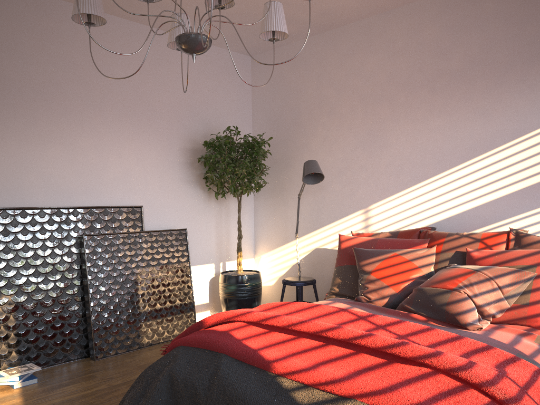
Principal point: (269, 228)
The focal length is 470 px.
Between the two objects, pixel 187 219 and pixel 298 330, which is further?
pixel 187 219

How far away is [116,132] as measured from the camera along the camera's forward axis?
4145mm

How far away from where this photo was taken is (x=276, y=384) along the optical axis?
2.12 m

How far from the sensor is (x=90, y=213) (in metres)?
3.91

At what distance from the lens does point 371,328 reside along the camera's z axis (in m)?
2.37

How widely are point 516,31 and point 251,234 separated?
3193 mm

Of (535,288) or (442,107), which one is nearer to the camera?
(535,288)

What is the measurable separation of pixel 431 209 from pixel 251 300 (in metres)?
1.90

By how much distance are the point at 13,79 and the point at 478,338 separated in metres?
3.64

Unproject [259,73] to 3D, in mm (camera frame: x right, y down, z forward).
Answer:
(-115, -1729, 5220)

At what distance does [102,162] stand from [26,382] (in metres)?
1.85

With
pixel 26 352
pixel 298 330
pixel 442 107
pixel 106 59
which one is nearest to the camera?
pixel 298 330

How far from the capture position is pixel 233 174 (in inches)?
186

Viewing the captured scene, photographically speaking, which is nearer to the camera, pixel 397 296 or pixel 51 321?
pixel 397 296

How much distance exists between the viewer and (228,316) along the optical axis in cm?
268

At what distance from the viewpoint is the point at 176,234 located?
443cm

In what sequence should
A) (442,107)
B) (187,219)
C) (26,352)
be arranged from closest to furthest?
1. (26,352)
2. (442,107)
3. (187,219)

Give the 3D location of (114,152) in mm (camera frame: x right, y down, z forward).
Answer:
(-1377, -674, 4139)

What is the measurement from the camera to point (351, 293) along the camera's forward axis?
3.54 meters

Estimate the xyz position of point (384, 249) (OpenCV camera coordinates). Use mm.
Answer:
(893, 163, 3634)

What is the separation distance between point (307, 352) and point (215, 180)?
8.61 ft

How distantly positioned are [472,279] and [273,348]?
130 cm

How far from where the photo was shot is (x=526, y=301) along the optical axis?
271 cm
